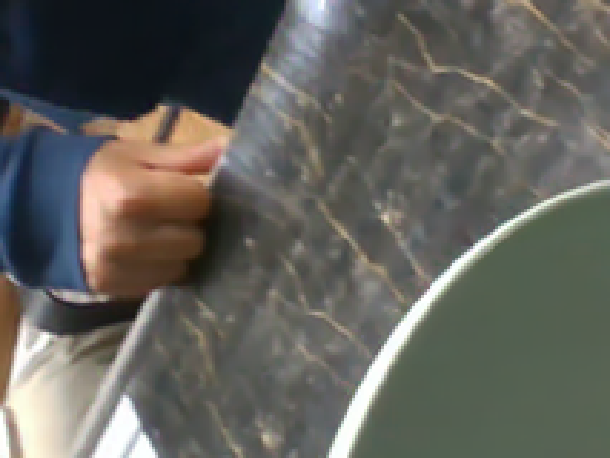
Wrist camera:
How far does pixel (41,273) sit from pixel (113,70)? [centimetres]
around 21.5 centimetres
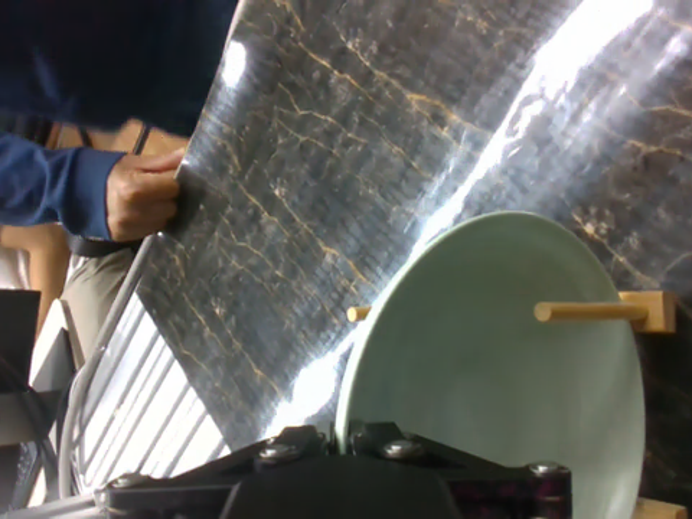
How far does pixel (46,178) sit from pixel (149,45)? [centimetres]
around 21.4 centimetres
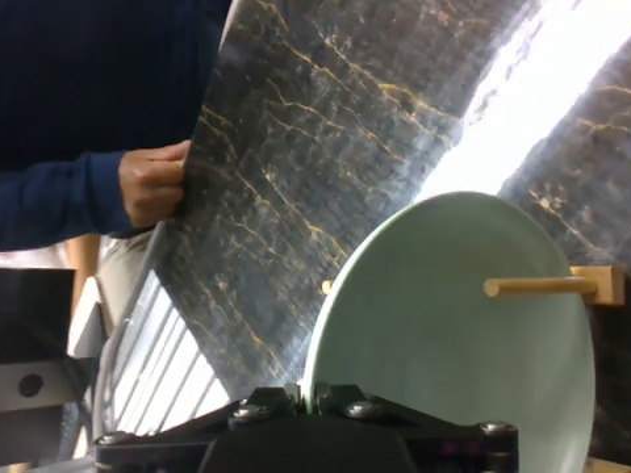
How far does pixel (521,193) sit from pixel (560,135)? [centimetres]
around 4.5 centimetres
